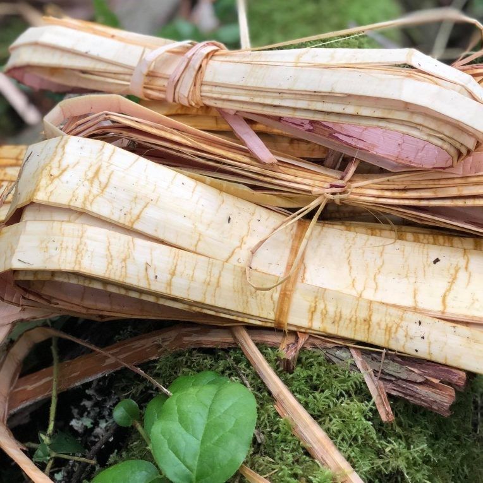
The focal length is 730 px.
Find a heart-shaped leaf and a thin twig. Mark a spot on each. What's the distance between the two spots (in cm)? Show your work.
Heart-shaped leaf: at (196, 381), depth ≈ 30.1 cm
Thin twig: at (111, 356), depth ≈ 32.7 cm
Offset in the image plane ≈ 4.0 cm
Depth offset = 32.7 − 30.1 = 2.6 cm
Total distance = √(offset in the image plane² + depth offset²) = √(4.0² + 2.6²) = 4.8 cm
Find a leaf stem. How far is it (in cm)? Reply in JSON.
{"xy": [52, 403], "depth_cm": 32.8}
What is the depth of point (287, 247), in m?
0.314
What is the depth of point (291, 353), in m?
0.306
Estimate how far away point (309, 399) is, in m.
0.302
